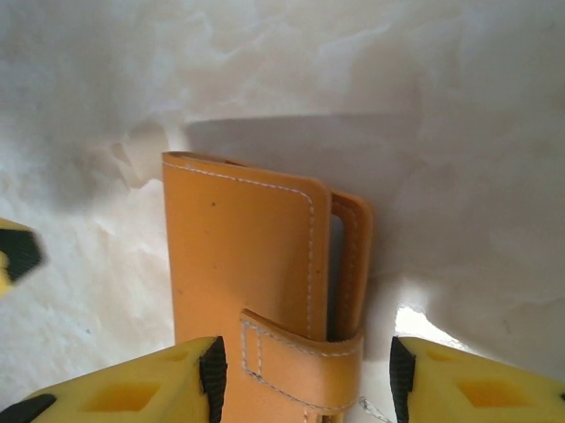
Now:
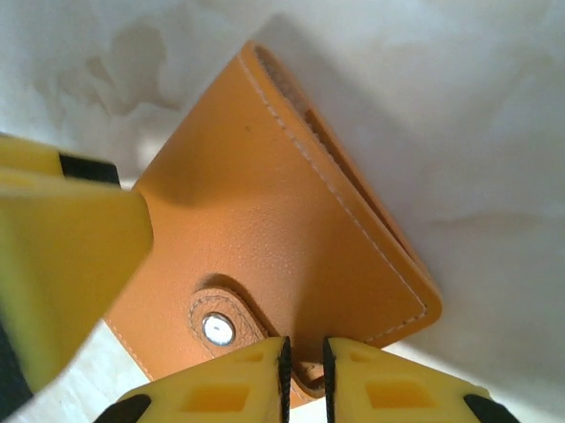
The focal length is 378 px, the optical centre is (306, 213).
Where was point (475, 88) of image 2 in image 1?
[385, 180]
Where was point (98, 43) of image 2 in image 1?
[120, 133]
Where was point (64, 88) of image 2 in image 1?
[94, 165]
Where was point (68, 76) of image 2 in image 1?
[97, 156]
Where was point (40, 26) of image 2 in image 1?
[78, 118]
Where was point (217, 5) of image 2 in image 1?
[203, 111]
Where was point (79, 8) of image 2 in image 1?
[106, 106]
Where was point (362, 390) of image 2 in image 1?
on the gripper
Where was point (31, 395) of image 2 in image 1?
moved
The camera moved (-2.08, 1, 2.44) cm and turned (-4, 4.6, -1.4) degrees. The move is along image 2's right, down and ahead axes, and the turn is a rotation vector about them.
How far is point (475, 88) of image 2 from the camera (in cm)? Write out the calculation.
In image 1: (385, 180)
Lens distortion: small
With the camera's turn undone = (385, 180) rotated by (4, -4.6, 1.4) degrees = (355, 155)
Parallax in x = 355 - 475 = -120 px
Pixels from centre = 355 - 306 = 49 px
Depth = (focal length * move right - pixels from centre * move ahead) / parallax = (378 * (-2.08) - 49 * 2.44) / (-120) = (-786.24 - 119.56) / (-120) = -905.8 / (-120) = 7.5 cm
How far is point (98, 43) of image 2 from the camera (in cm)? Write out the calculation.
In image 1: (120, 133)
Lens distortion: small
With the camera's turn undone = (120, 133) rotated by (4, -4.6, 1.4) degrees = (79, 95)
Parallax in y = 95 - 43 = 52 px
Pixels from centre = 95 - 213 = -118 px
Depth = (focal length * move down - pixels from centre * move ahead) / parallax = (378 * 1 - (-118) * 2.44) / 52 = (378 - (-287.92)) / 52 = 665.92 / 52 = 12.8 cm
